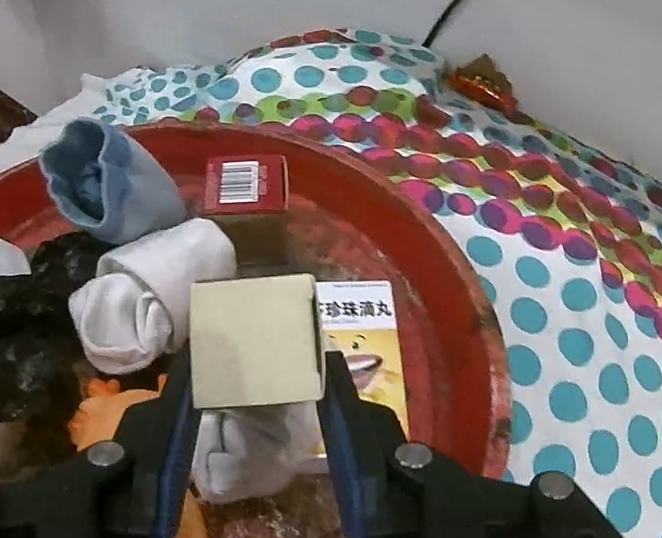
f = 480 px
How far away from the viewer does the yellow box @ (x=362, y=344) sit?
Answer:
roughly 20.9 centimetres
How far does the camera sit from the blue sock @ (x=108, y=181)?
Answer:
roughly 19.3 centimetres
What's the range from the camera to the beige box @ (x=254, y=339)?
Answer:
roughly 10.5 centimetres
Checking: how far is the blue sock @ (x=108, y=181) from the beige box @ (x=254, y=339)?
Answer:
roughly 13.2 centimetres
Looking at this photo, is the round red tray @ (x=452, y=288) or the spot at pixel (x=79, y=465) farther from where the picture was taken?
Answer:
the round red tray @ (x=452, y=288)
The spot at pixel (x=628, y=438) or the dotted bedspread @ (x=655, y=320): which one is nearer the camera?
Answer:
the spot at pixel (x=628, y=438)
